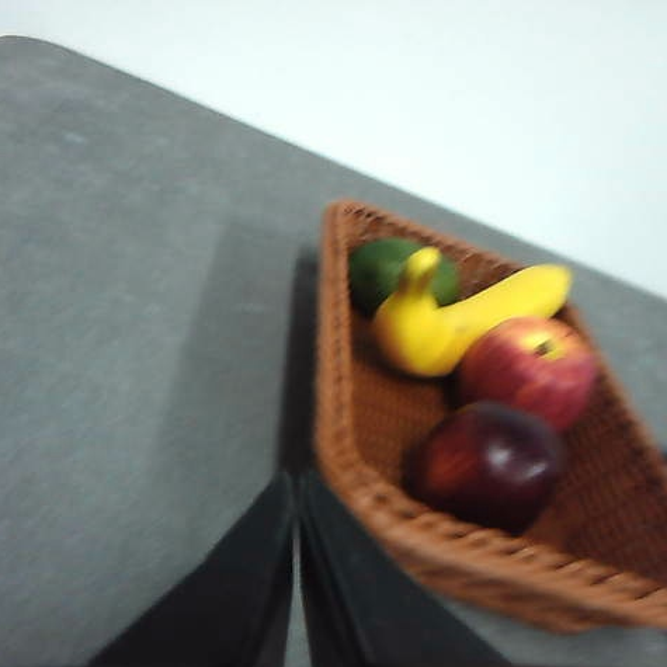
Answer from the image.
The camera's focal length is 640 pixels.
TCP to the green fruit along tool axis: 30 cm.
tool tip to the banana along axis: 22 cm.
jaws-to-woven brown wicker basket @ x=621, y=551 translation: Right: 16 cm, down: 14 cm, forward: 15 cm.
